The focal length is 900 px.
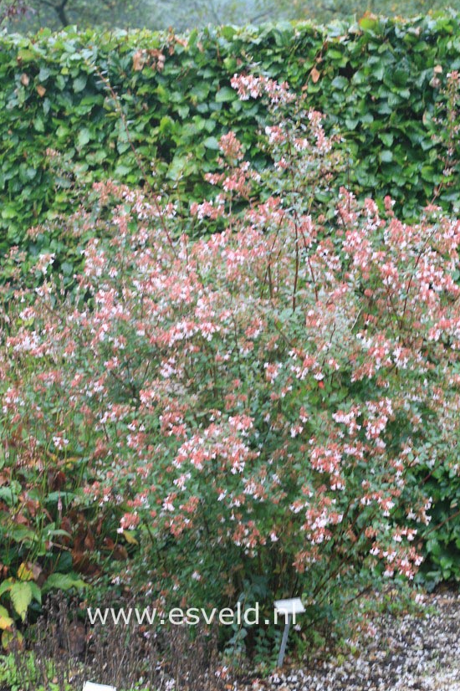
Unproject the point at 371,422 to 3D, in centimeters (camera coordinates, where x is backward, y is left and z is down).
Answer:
(-306, -48, 26)

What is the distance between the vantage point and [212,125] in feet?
15.8

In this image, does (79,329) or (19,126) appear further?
(19,126)

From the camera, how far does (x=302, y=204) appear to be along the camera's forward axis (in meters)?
3.44

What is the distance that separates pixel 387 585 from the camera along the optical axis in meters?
3.96

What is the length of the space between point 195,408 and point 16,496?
3.33 feet

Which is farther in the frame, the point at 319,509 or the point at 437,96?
the point at 437,96

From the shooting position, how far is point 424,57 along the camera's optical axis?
4581 millimetres

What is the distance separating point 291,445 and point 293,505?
21cm

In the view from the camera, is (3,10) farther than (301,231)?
Yes

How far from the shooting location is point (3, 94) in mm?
5321

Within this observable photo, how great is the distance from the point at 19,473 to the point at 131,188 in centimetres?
178

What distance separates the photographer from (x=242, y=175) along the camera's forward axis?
3.55m

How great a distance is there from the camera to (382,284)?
128 inches

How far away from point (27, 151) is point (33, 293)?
0.87m

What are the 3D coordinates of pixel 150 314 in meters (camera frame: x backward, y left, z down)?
(-3.20, 0.28, -0.11)

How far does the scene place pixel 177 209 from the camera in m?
4.38

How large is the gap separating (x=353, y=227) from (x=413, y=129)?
136 cm

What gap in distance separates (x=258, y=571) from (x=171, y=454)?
0.67 metres

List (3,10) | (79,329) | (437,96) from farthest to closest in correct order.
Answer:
1. (3,10)
2. (437,96)
3. (79,329)

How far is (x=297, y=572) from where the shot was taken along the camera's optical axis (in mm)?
3398

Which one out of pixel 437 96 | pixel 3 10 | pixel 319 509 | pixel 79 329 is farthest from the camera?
pixel 3 10

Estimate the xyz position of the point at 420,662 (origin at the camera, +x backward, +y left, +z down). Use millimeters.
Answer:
(-3618, -765, 1275)
